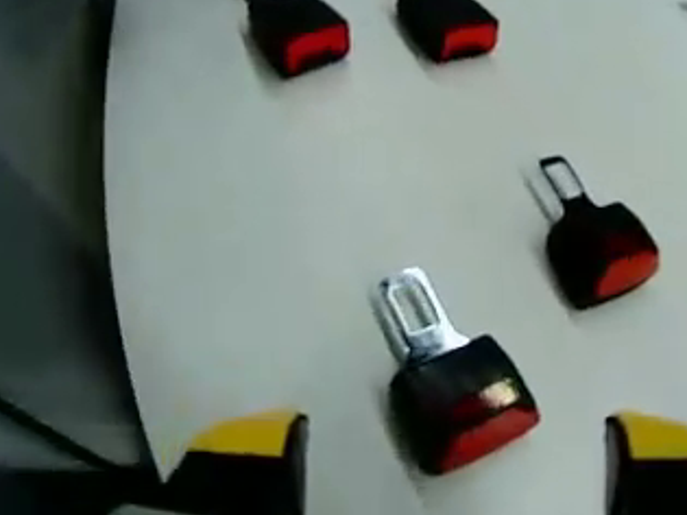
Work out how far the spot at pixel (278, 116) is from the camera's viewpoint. 25.8 centimetres.
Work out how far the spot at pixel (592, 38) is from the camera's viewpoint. 31.1 centimetres.
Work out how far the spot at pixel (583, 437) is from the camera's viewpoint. 17.5 centimetres.
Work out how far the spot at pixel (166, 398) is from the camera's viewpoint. 18.5 centimetres.
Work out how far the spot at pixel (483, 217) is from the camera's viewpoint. 22.8 centimetres.
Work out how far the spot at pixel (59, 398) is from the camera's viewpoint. 16.0 centimetres.
